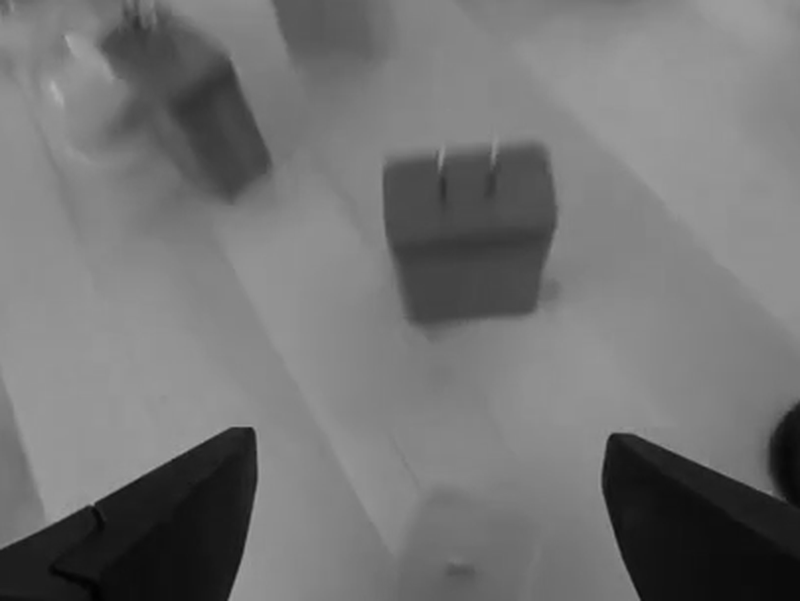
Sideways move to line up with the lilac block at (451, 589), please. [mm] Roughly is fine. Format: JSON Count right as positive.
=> {"right_mm": 8}
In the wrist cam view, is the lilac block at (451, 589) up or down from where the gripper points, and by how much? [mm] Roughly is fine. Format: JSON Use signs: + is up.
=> {"up_mm": -39}
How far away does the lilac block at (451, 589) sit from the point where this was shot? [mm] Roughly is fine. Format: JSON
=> {"value_mm": 134}
